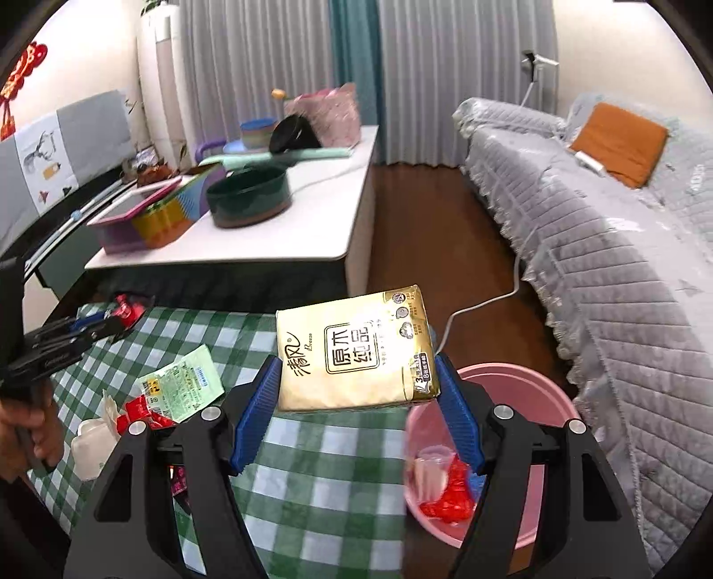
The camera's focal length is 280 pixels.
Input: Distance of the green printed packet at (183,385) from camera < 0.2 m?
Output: no
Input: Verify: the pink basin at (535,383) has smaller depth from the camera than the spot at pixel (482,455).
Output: no
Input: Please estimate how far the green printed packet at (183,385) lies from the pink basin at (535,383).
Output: ~0.474 m
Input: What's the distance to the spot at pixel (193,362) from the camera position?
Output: ~0.320 m
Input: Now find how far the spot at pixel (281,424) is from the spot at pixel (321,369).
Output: ~0.192 m
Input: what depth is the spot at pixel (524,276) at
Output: ~0.740 m
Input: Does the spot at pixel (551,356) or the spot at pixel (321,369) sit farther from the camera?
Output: the spot at pixel (551,356)
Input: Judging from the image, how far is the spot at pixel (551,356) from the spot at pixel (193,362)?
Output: ~0.847 m
